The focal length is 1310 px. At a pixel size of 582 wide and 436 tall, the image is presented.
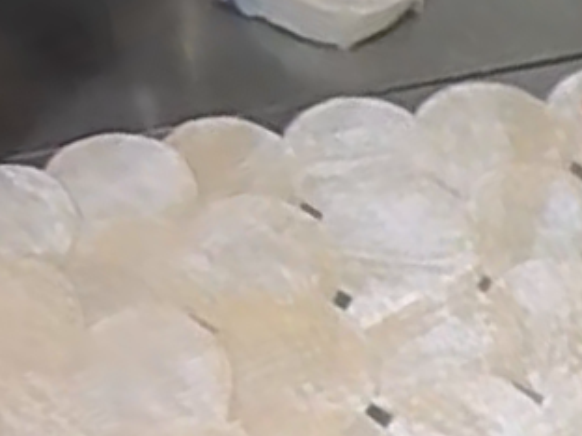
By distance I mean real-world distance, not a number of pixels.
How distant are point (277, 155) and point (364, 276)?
0.309ft

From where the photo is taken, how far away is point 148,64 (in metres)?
0.807

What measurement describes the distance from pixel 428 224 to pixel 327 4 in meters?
0.155

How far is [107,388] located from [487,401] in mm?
182

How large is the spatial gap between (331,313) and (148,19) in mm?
246

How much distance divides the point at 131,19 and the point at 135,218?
0.155m

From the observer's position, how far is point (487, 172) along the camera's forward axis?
2.318 feet

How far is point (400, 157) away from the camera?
712 mm

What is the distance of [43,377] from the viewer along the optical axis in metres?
0.634

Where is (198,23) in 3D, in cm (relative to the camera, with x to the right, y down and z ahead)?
(-5.6, -11.8, 80.2)

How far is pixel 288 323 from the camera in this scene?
2.125 feet

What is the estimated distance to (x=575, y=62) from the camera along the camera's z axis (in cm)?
77.3

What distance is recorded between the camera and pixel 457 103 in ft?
2.428

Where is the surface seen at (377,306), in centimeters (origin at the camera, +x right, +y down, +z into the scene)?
(4.3, 4.4, 65.1)

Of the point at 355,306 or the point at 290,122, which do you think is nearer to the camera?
the point at 355,306

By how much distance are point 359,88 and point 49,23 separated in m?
0.185

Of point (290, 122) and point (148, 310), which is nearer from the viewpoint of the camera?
point (148, 310)

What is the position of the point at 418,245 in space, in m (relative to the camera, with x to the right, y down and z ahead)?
(0.066, 0.014, 0.672)

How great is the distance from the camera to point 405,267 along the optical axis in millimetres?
665

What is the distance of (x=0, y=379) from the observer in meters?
0.633
